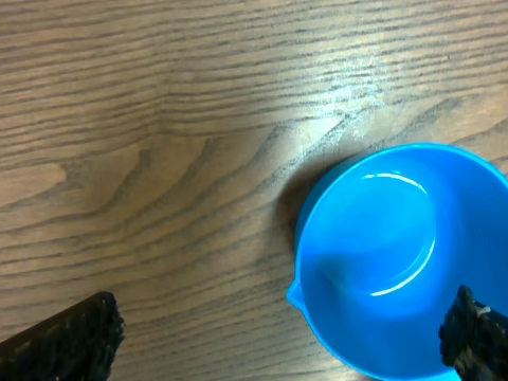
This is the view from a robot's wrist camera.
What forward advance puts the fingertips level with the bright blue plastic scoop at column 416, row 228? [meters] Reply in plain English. Moving straight along its axis, the tool tip reaches the level of the bright blue plastic scoop at column 416, row 228 after 0.069 m.
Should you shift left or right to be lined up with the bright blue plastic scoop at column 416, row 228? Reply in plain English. In this image, the bright blue plastic scoop at column 416, row 228 sits on the gripper's right.
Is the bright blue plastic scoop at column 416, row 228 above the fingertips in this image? Yes.
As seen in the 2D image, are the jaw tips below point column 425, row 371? No.
